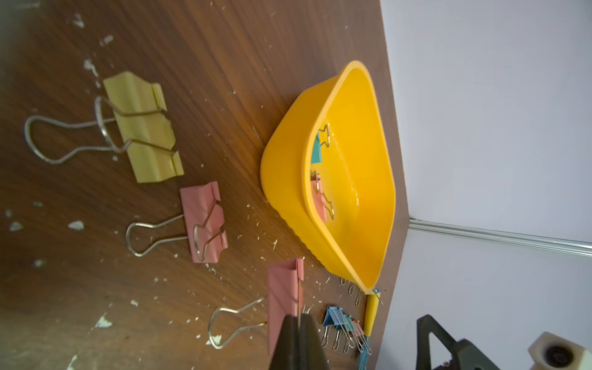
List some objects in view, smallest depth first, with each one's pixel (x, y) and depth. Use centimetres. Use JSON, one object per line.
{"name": "yellow binder clip", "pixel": [137, 105], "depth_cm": 10.8}
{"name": "pink binder clip", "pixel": [285, 296], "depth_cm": 11.9}
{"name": "pink binder clip", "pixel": [203, 213], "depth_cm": 14.5}
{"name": "teal binder clip", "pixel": [316, 158], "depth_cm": 23.9}
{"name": "pink binder clip", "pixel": [322, 203], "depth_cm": 25.9}
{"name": "yellow plastic container", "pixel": [355, 172], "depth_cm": 33.1}
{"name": "pink binder clip", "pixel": [359, 333], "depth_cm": 43.1}

